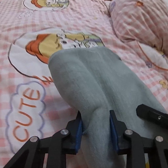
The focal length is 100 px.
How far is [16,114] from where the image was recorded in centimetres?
14.7

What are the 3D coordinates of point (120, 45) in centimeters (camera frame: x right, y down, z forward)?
(14.9, -16.1, 38.5)

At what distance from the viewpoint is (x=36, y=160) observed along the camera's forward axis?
5.2 cm

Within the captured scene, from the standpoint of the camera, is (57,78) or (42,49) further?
(42,49)

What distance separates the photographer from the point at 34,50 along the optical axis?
0.26 metres

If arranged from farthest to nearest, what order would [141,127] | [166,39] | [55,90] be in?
[166,39], [55,90], [141,127]

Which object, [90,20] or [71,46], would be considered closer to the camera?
[71,46]

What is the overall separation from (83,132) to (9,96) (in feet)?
0.54

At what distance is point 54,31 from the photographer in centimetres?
33.7

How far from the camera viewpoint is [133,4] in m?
0.37

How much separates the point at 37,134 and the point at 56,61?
11.6cm

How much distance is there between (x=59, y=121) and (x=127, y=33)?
0.45 metres

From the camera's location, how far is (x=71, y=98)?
0.11 meters

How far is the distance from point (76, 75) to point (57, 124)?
8.9cm

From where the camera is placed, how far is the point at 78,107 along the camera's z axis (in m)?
0.11

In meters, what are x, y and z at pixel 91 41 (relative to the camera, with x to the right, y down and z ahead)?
(0.026, -0.158, 0.356)

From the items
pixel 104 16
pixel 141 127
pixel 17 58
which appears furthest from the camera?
pixel 104 16

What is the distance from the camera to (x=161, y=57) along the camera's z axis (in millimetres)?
353

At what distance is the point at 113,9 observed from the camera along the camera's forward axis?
0.55m

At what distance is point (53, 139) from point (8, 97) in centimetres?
15.6

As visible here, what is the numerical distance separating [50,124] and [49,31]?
326 millimetres

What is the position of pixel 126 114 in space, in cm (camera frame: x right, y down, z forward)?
(5.8, 4.1, 12.7)

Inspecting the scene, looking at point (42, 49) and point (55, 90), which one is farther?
point (42, 49)
